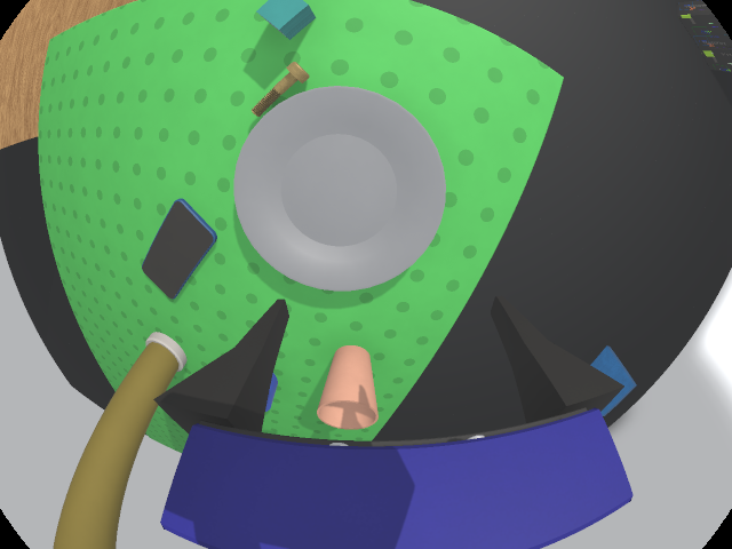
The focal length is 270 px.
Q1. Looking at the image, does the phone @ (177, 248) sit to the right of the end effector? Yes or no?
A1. No

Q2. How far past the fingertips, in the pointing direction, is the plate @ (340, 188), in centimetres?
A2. About 16.7 cm.

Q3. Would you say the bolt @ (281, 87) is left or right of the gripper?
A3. Left, as far as I can tell.

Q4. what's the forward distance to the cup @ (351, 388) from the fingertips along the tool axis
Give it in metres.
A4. 0.080 m ahead.

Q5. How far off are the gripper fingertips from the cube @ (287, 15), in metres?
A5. 0.249 m away.

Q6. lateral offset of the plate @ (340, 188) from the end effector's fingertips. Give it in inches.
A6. 1.6 in left, more or less.

